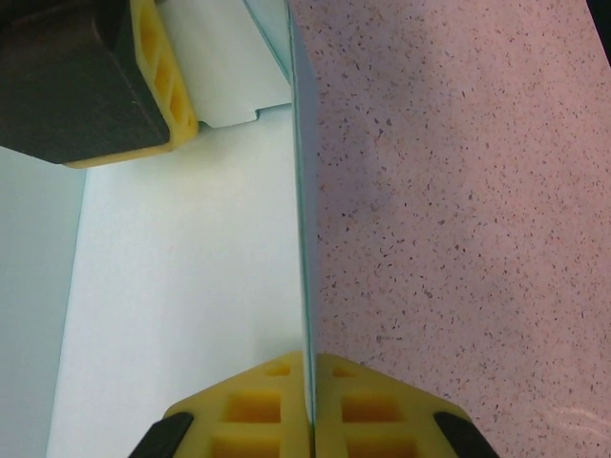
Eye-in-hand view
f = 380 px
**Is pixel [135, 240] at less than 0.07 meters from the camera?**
nope

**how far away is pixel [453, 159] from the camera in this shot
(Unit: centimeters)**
~24.9 centimeters

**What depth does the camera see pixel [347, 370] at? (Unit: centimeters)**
~8.1 centimeters

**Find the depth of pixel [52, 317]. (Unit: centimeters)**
~14.7 centimeters

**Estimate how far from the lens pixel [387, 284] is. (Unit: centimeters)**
~22.1 centimeters

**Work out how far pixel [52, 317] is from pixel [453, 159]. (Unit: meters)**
~0.239 meters

